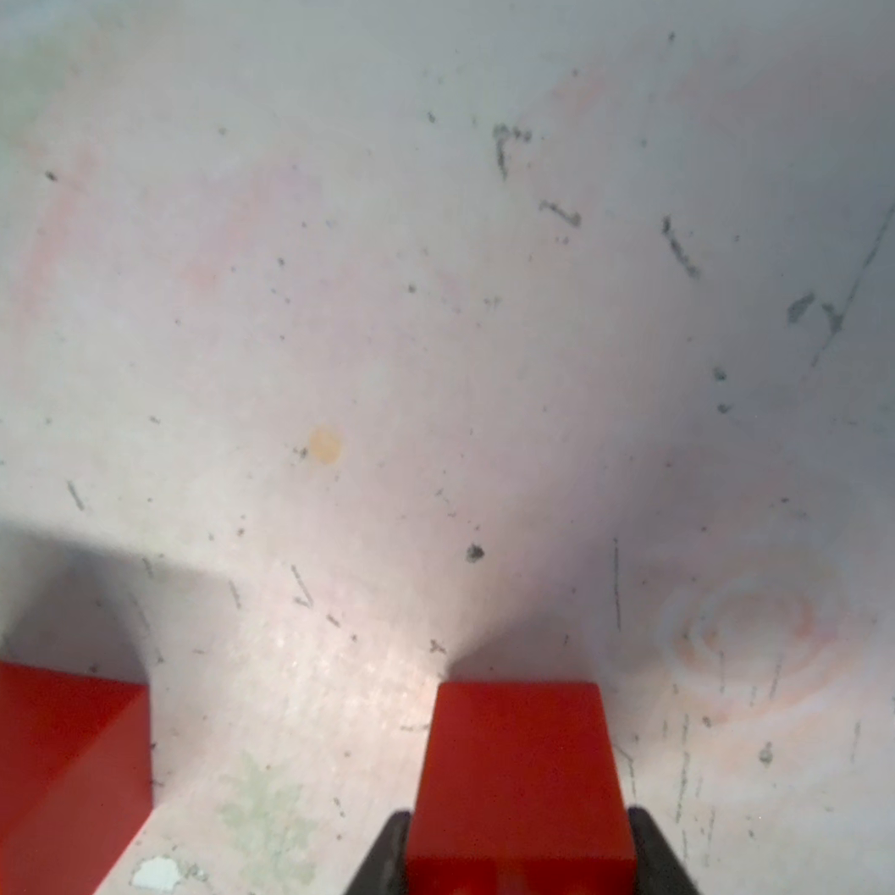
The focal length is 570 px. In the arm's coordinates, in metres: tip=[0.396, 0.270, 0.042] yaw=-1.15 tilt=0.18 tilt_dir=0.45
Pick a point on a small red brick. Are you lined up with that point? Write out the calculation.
Small red brick: at (520, 775)
Where the gripper would land: (509, 832)
Error right in the image: about 0.002 m
Error up in the image: about 0.011 m
Image right, in the arm's axes = (cos(yaw), sin(yaw)) = (cos(-1.15), sin(-1.15)) = (0.408, -0.913)
Image up, in the arm's axes = (-sin(yaw), cos(yaw)) = (0.913, 0.408)
Move = error right * image right + error up * image up = 0.002 * (0.408, -0.913) + 0.011 * (0.913, 0.408) = (0.011, 0.003) m
Goal = tip + move = (0.396, 0.270) + (0.011, 0.003) = (0.407, 0.273) m
Distance to move = sqrt(0.011^2 + 0.003^2) = 0.011 m
Lined up (within 0.02 m)? 0.011 < 0.02, so yes
